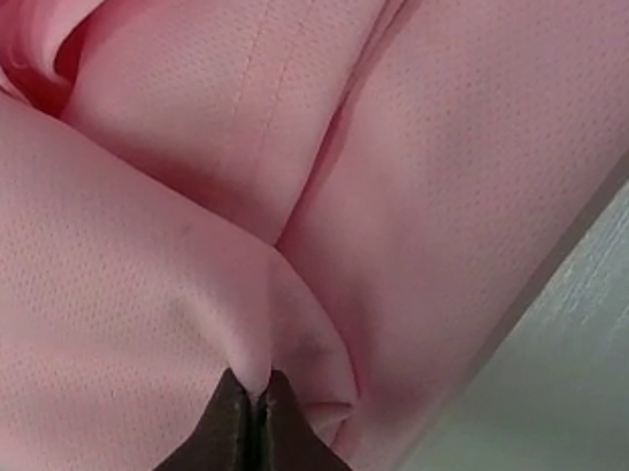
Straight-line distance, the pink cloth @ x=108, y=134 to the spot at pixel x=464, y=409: 91 millimetres.
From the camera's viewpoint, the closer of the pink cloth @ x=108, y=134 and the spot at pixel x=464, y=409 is the spot at pixel x=464, y=409.
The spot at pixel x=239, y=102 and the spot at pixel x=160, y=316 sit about 43 millimetres from each other.
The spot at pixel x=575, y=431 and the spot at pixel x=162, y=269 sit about 76 millimetres from each other.
